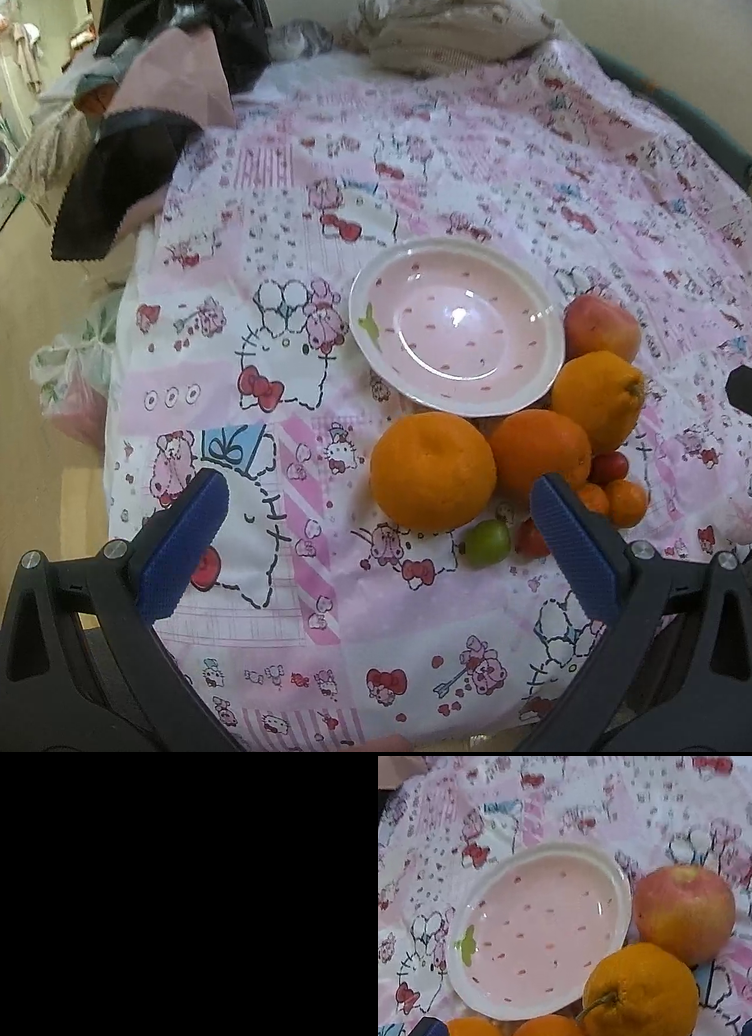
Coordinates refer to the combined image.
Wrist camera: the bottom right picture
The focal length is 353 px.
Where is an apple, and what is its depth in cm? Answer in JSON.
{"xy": [684, 914], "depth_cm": 24.2}
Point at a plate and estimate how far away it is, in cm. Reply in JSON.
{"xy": [542, 934], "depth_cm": 35.4}
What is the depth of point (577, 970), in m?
0.315
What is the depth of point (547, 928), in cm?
35.7
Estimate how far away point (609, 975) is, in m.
0.208
